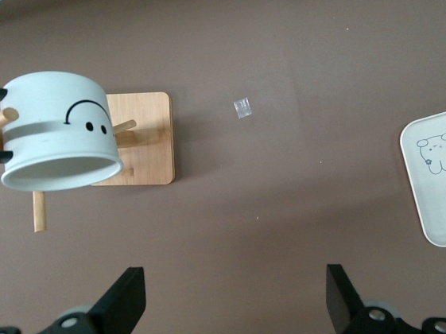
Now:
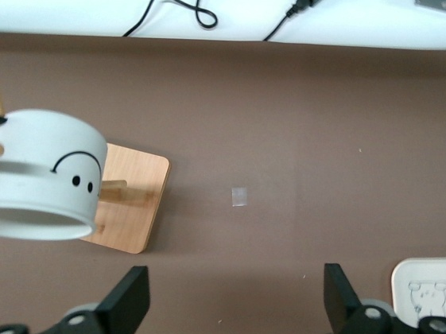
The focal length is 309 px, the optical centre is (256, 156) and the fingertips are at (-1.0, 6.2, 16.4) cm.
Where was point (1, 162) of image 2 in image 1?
[21, 127]
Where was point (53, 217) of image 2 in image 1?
[84, 161]
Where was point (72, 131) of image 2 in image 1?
[68, 84]
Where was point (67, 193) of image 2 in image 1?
[86, 138]
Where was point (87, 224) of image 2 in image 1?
[115, 161]
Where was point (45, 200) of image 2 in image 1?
[71, 148]
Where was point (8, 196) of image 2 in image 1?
[40, 152]
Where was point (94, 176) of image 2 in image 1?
[103, 119]
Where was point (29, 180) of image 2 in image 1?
[50, 135]
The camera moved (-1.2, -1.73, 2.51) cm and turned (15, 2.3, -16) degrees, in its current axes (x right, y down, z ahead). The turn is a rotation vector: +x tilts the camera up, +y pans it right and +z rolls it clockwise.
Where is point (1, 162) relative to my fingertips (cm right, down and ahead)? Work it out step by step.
Match in image 1: (21, 127)
Lens distortion: small, but the point shifts too little to triangulate reliably
Depth by eye ≈ 21.8 cm
Right of the camera ≈ -18.3 cm
Down from the camera ≈ 0.5 cm
Offset = (right, down, depth) - fingertips = (-18.3, 0.5, 21.8) - (-1.0, 6.2, 16.4) = (-17.3, -5.7, 5.4) cm
Would closing now pinch that exact spot? no
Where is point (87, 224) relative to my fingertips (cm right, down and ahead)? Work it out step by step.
Match in image 1: (115, 161)
Lens distortion: small
Without the rotation = (115, 161) rotated by (-15, -2.3, 16) degrees = (89, 200)
Shift in y = 200 - 224 = -24 px
Pixels from centre = 200 - 156 = 44 px
Depth = (focal length * move down - pixels from centre * move ahead) / shift = (309 * (-1.73) - 44 * 2.51) / (-24) = (-534.57 - 110.44) / (-24) = -645.01 / (-24) = 26.9 cm
Right of the camera ≈ -14.9 cm
Down from the camera ≈ 6.0 cm
Offset = (right, down, depth) - fingertips = (-14.9, 6.0, 26.9) - (-1.0, 6.2, 16.4) = (-13.9, -0.2, 10.5) cm
Would closing now pinch that exact spot? no
